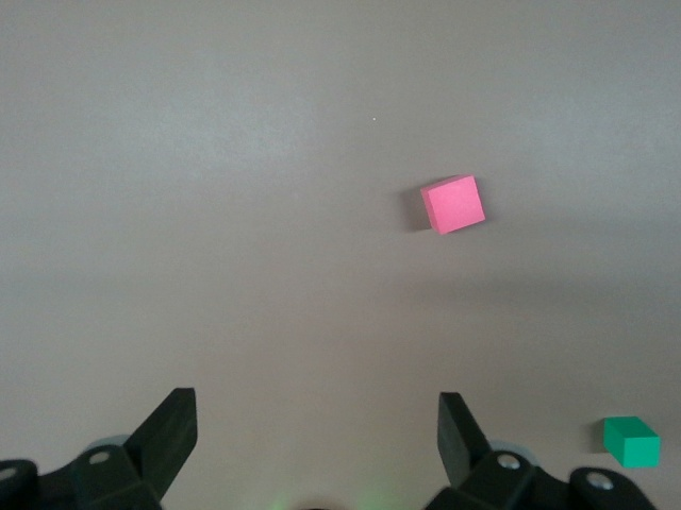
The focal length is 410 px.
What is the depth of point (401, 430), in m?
0.65
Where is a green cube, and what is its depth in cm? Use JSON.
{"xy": [630, 440], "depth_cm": 58.8}
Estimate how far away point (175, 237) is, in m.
0.60
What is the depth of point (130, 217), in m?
0.59
